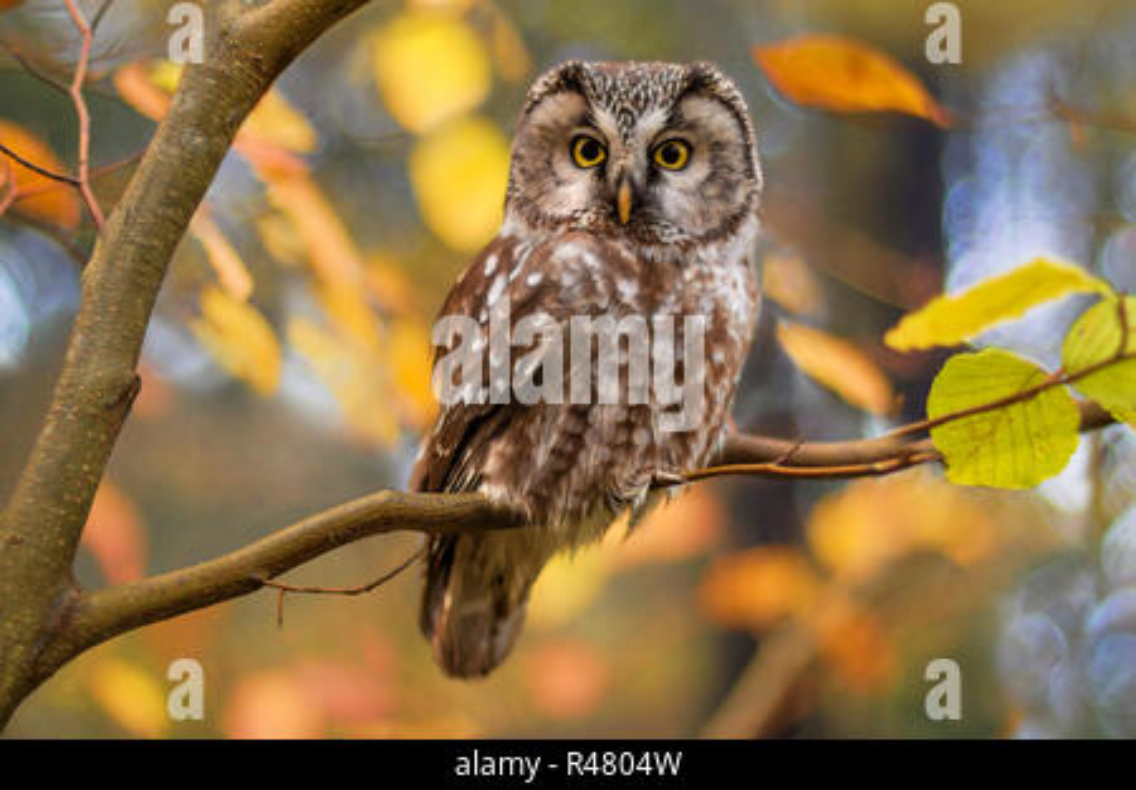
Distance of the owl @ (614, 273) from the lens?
0.477 meters
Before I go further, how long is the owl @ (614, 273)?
0.240 meters
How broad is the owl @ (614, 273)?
0.109 meters
